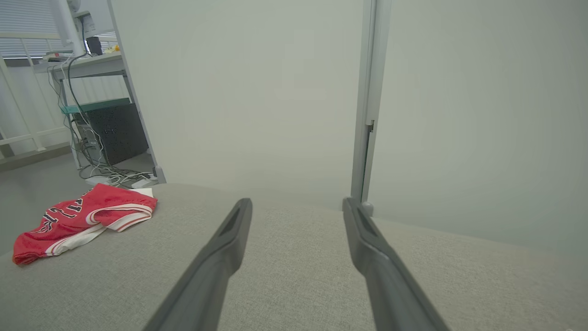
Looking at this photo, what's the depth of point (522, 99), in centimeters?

The depth is 48.1 centimeters.

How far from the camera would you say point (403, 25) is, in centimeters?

Its depth is about 52.5 centimeters.

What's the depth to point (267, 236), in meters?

About 0.389 meters from the camera.

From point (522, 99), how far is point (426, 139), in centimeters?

Around 20.9 centimeters, point to point.

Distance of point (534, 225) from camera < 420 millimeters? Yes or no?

No

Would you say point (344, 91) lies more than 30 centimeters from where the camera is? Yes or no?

Yes

